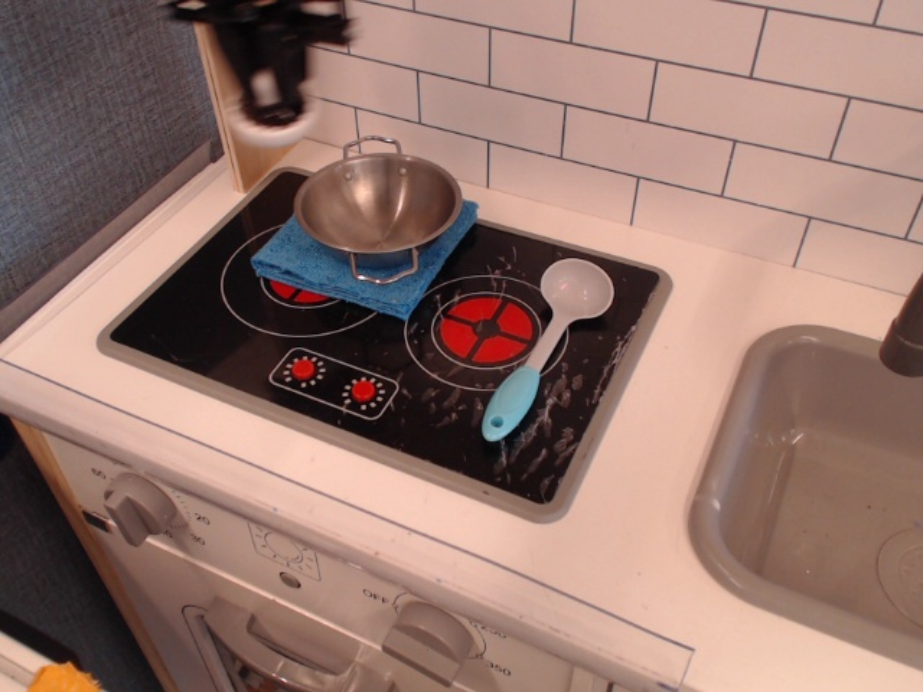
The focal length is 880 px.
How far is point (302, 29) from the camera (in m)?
0.430
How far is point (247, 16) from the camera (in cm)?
43.5
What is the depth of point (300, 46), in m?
0.459
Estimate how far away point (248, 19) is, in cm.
43.6
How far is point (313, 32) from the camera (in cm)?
42.9
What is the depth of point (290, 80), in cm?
45.0
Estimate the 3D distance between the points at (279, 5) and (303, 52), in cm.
3.9
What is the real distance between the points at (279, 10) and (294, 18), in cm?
0.9
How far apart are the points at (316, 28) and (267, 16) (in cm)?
2.7
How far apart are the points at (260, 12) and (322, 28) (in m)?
0.035
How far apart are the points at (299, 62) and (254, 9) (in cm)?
3.8
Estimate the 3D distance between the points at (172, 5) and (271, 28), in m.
0.062
